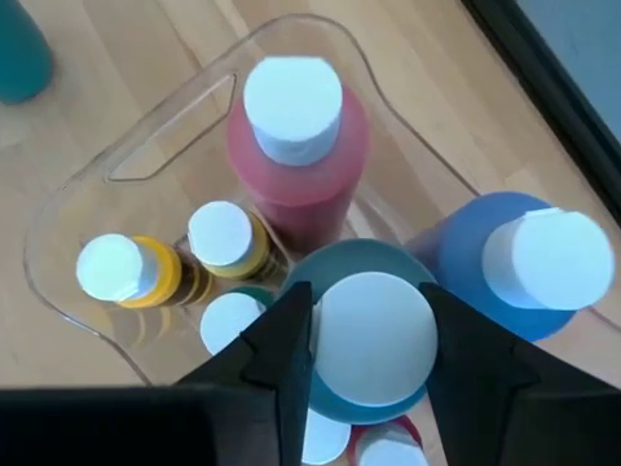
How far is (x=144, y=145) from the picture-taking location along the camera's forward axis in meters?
0.289

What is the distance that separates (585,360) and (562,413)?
0.265 m

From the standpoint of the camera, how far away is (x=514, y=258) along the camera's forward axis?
107 millimetres

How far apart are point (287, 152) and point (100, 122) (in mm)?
226

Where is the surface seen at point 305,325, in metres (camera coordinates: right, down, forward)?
(-0.001, 0.018, 0.083)

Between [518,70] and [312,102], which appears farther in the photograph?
[518,70]

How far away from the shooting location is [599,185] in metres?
0.273

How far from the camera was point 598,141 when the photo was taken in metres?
0.266

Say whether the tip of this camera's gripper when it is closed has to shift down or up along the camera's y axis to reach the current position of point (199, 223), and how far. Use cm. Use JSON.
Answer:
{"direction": "up", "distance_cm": 2.2}

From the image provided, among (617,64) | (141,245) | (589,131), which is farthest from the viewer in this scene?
(617,64)

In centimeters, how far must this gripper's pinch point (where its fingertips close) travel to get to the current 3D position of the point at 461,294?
3.5

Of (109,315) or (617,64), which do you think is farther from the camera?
(617,64)

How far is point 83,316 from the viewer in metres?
0.272

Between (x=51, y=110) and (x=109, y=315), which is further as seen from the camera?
(x=51, y=110)

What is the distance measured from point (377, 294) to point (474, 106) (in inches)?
9.69

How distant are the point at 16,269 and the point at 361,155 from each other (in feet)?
0.828

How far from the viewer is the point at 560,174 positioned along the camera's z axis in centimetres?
27.9

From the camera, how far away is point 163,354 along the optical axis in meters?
0.267

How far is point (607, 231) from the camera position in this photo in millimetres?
272

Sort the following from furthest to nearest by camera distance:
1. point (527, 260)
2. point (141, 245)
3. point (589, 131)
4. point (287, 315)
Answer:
point (589, 131)
point (141, 245)
point (527, 260)
point (287, 315)

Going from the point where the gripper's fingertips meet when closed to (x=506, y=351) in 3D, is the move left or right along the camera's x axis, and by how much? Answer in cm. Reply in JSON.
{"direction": "right", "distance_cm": 1.7}

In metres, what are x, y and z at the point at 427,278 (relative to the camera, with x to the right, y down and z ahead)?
(0.031, 0.012, 0.110)

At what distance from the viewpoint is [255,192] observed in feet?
0.460

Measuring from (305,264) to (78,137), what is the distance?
24.6 centimetres

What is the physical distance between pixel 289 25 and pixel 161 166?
0.136 metres

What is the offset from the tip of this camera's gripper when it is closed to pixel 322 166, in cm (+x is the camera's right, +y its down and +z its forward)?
(-1.1, -3.9, 2.4)

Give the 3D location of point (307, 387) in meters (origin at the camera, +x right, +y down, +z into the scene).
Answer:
(-0.001, 0.033, 0.089)
